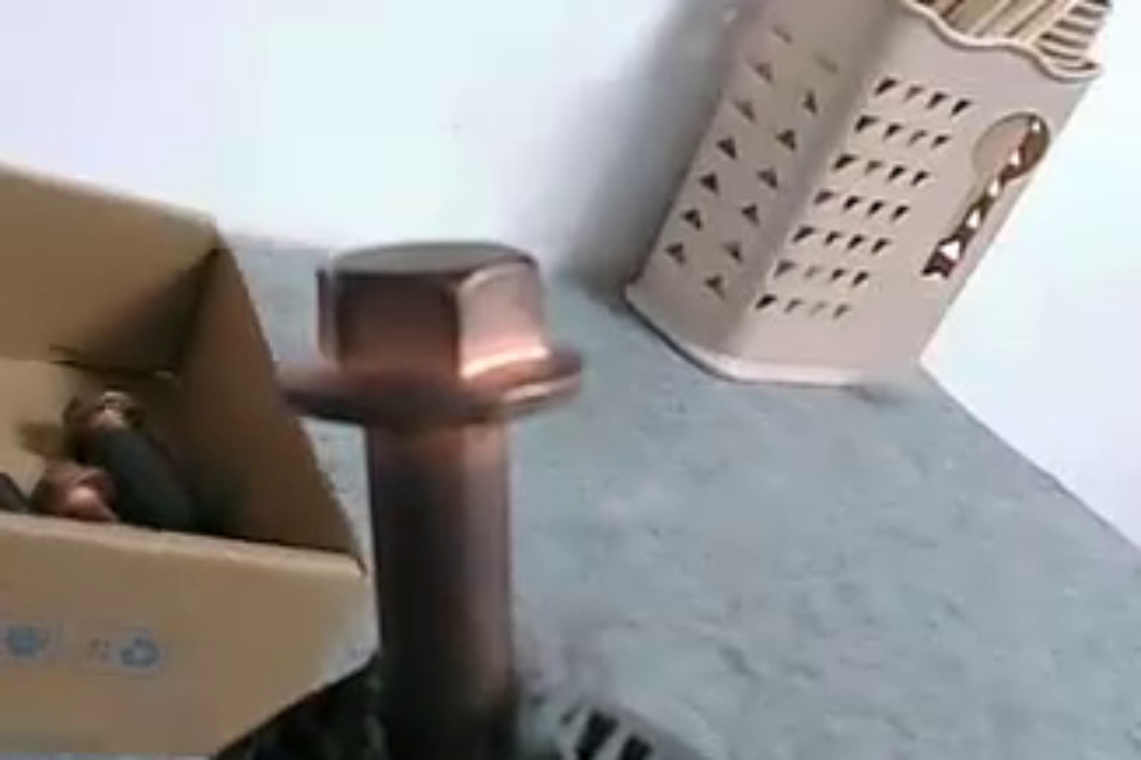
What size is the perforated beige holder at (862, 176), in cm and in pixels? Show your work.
Real size ≈ 15.2 cm
Opposite edges: (774, 377), (934, 19)
Size in pixels = √((934 − 774)² + (377 − 19)²) = 392 px
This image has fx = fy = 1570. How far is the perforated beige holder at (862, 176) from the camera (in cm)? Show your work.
Distance = focal length × real size ÷ size in pixels = 1570 × 15.2 ÷ 392 = 60.9 cm
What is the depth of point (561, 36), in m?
0.589
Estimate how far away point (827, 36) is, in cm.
59.1
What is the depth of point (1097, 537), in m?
0.661
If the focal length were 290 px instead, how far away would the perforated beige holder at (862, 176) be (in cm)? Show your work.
Distance = focal length × real size ÷ size in pixels = 290 × 15.2 ÷ 392 = 11.2 cm
